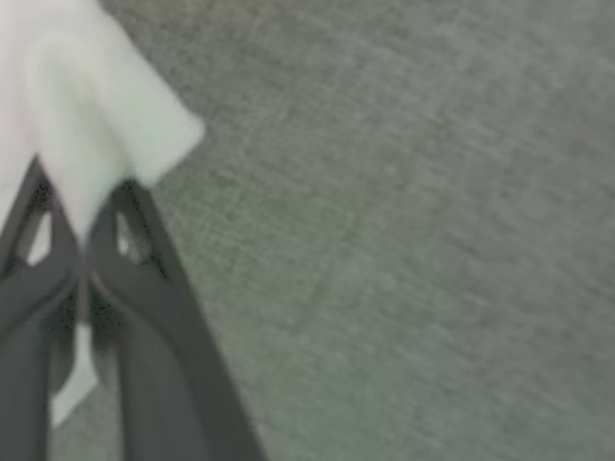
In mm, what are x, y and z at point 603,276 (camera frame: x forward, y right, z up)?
(135, 43, -6)

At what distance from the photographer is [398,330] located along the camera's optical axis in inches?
5.14

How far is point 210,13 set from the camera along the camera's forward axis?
10.9 centimetres

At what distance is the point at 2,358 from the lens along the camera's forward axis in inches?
2.68

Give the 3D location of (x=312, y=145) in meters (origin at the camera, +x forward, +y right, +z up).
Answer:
(0.118, 0.001, 0.013)

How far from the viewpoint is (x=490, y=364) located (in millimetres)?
136

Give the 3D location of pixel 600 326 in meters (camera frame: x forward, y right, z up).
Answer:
(0.137, 0.043, -0.014)

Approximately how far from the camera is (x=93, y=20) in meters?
0.094

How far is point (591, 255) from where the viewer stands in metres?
0.133

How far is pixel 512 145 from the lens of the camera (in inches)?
4.92

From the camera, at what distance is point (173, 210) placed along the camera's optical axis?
11.7cm

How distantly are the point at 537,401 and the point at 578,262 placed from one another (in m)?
0.024

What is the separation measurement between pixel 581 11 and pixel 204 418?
86 mm

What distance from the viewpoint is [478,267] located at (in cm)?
13.0
